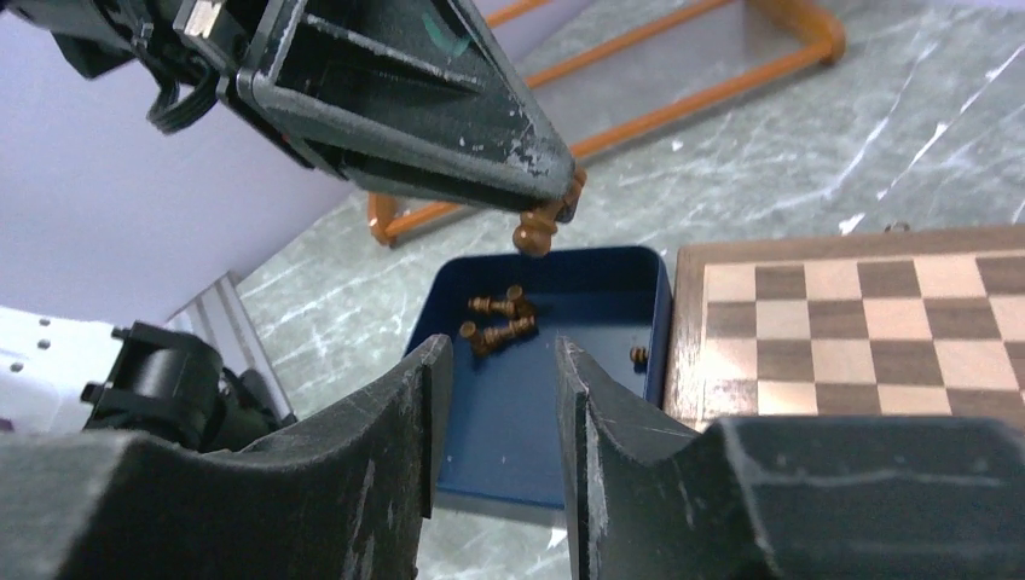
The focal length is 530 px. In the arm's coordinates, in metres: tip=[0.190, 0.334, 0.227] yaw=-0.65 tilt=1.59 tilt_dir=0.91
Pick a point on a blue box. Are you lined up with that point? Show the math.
Blue box: at (600, 293)
Spot straight below the gripper: (644, 555)
Error right in the image ≈ -0.006 m
Error up in the image ≈ 0.196 m
Image right, in the arm's axes = (cos(yaw), sin(yaw)) = (cos(-0.65), sin(-0.65)) = (0.796, -0.605)
Image up, in the arm's axes = (-sin(yaw), cos(yaw)) = (0.605, 0.796)
Move = error right × image right + error up × image up = -0.006 × (0.796, -0.605) + 0.196 × (0.605, 0.796) = (0.114, 0.160) m
New position = tip + move = (0.190, 0.334) + (0.114, 0.160) = (0.304, 0.494) m
Length of the move = √(0.114² + 0.160²) = 0.196 m
Lined up (within 0.02 m)? 0.196 ≥ 0.02, so no
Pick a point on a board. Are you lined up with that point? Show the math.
Board: at (860, 325)
Spot straight below the gripper: (644, 555)
Error right in the image ≈ 0.151 m
Error up in the image ≈ 0.107 m
Image right, in the arm's axes = (cos(yaw), sin(yaw)) = (cos(-0.65), sin(-0.65)) = (0.796, -0.605)
Image up, in the arm's axes = (-sin(yaw), cos(yaw)) = (0.605, 0.796)
Move = error right × image right + error up × image up = 0.151 × (0.796, -0.605) + 0.107 × (0.605, 0.796) = (0.185, -0.006) m
New position = tip + move = (0.190, 0.334) + (0.185, -0.006) = (0.375, 0.328) m
Length of the move = √(0.185² + (-0.006)²) = 0.185 m
Lined up (within 0.02 m)? 0.185 ≥ 0.02, so no
